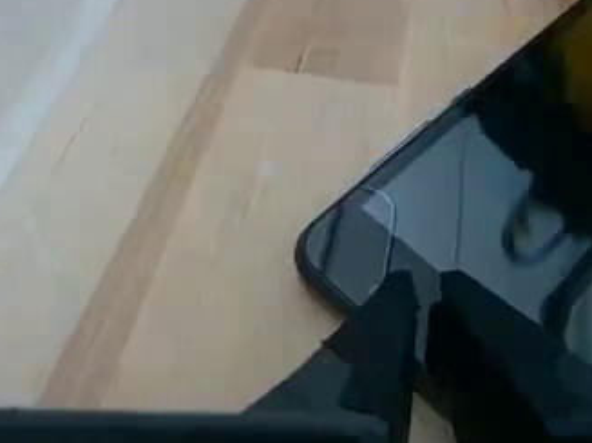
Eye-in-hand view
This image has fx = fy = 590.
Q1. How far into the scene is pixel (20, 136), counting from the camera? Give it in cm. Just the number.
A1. 16.5

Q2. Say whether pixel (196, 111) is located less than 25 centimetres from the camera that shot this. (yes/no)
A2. Yes.

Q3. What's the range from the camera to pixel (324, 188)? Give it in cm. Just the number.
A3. 15.1

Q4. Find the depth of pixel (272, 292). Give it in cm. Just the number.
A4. 13.6

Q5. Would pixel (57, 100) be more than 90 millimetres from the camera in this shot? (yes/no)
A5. Yes.

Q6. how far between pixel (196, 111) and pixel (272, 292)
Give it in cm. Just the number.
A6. 6.1

